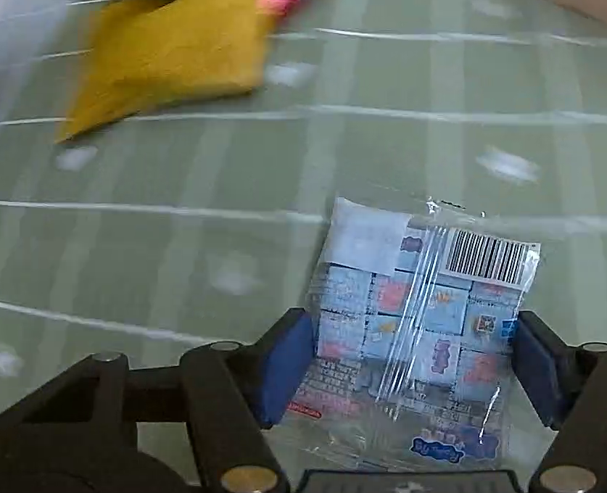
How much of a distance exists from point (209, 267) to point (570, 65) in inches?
6.92

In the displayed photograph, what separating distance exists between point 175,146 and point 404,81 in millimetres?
103

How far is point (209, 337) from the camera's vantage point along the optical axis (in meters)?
0.184

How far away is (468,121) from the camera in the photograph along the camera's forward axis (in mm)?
206

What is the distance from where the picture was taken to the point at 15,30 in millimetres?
315

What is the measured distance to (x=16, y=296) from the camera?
8.25 inches

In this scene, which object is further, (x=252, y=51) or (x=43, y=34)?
(x=43, y=34)

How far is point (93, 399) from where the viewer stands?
0.284ft

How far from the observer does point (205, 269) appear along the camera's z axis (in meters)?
0.197

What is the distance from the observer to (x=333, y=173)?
206 millimetres

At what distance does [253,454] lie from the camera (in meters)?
0.067

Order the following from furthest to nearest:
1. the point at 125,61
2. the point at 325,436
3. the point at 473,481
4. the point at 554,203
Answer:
the point at 125,61 → the point at 554,203 → the point at 325,436 → the point at 473,481

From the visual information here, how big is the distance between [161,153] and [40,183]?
0.066 meters

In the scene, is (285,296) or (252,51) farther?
(252,51)

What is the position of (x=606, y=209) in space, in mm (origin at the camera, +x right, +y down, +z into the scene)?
(110, -12, 176)

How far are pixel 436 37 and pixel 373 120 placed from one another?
0.058 m

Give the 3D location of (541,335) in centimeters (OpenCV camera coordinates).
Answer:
(5.2, 2.1, 11.0)

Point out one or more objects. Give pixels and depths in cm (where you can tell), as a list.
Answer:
- clear blue packet (418,320)
- green checked tablecloth (476,81): 21.5 cm
